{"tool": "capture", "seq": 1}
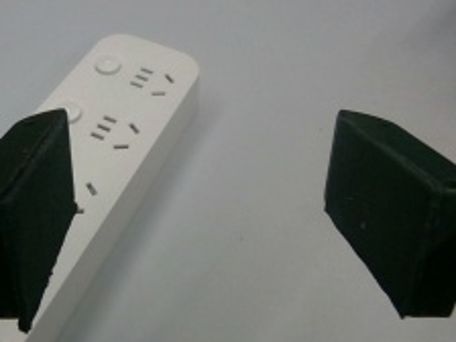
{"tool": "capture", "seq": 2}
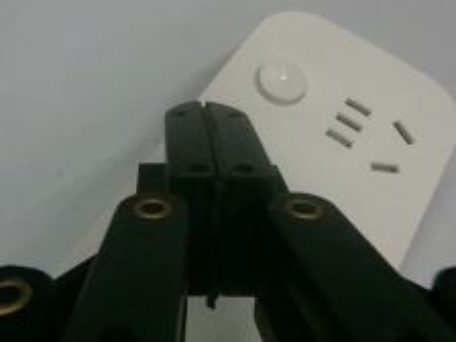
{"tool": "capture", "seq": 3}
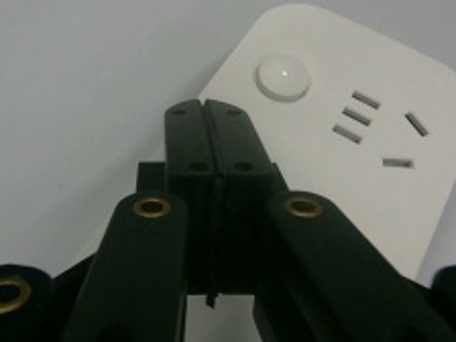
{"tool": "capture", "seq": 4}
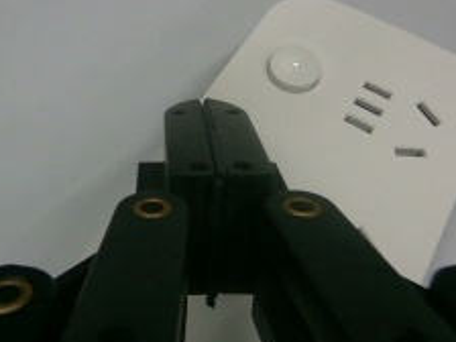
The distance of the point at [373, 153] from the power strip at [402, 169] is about 0.8 cm.
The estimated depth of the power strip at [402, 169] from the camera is 11.6 cm.
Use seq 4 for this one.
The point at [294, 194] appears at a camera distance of 8.2 cm.
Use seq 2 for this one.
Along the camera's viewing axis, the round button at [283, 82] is 13.0 cm out.
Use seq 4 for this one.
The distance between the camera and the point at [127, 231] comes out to 6.8 cm.
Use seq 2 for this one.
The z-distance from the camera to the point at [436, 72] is 18.6 cm.
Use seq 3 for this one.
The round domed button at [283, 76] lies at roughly 12.5 cm from the camera.
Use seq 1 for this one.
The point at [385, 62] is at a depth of 32.9 cm.
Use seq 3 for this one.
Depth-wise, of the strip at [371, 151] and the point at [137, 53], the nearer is the strip at [371, 151].
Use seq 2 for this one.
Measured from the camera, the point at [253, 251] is 8.5 cm away.
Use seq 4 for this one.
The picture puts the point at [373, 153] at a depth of 11.7 cm.
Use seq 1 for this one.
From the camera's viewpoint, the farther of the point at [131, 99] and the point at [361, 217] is the point at [131, 99].
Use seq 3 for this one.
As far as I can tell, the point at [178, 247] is 6.6 cm from the camera.
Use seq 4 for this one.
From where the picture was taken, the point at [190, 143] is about 9.2 cm away.
